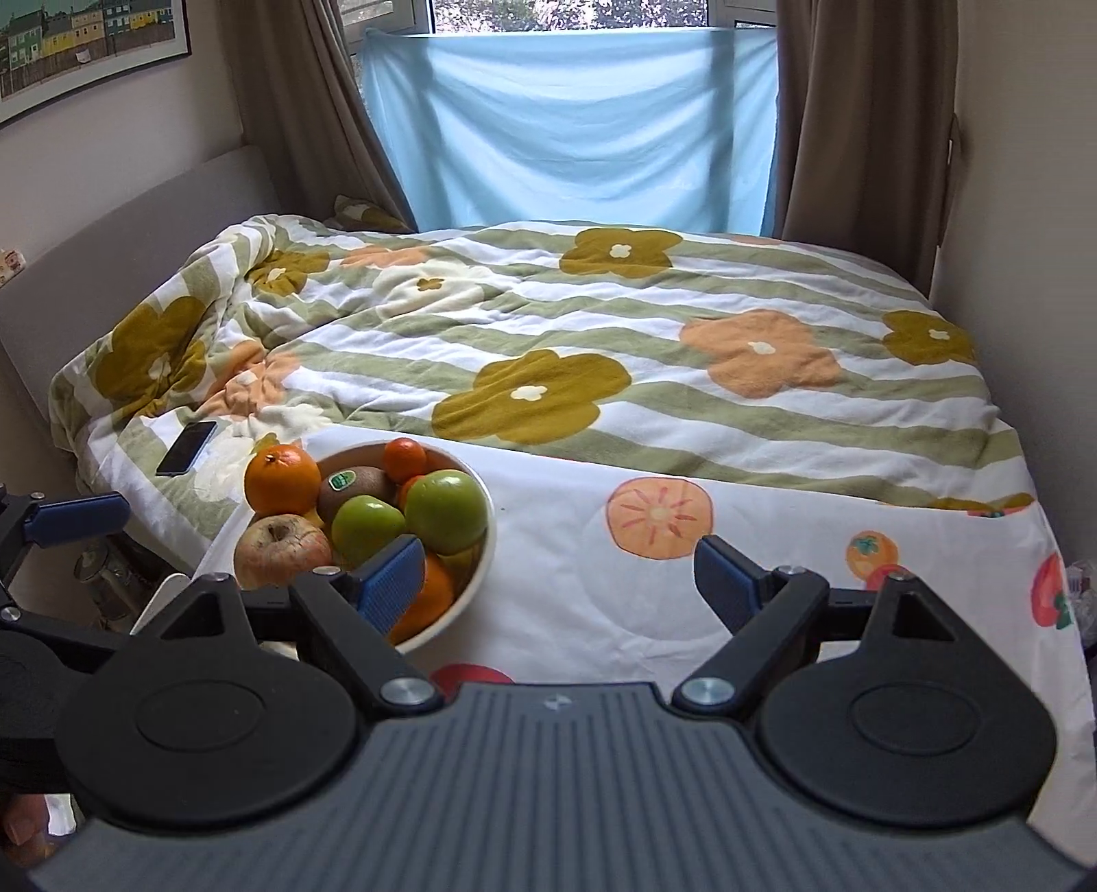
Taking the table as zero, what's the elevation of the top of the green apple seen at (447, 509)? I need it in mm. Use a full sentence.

Measured up from the table, the highest point of the green apple seen at (447, 509) is at 65 mm.

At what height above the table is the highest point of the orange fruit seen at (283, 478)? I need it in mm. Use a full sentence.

Measured up from the table, the highest point of the orange fruit seen at (283, 478) is at 79 mm.

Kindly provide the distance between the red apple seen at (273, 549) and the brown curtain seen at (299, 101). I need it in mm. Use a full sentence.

Between the red apple seen at (273, 549) and the brown curtain seen at (299, 101), the distance is 1649 mm.

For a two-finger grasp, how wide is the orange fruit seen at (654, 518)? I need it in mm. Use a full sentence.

The orange fruit seen at (654, 518) is approximately 79 mm in width.

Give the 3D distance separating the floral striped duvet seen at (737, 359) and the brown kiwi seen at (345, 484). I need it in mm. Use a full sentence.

The distance from the floral striped duvet seen at (737, 359) to the brown kiwi seen at (345, 484) is 657 mm.

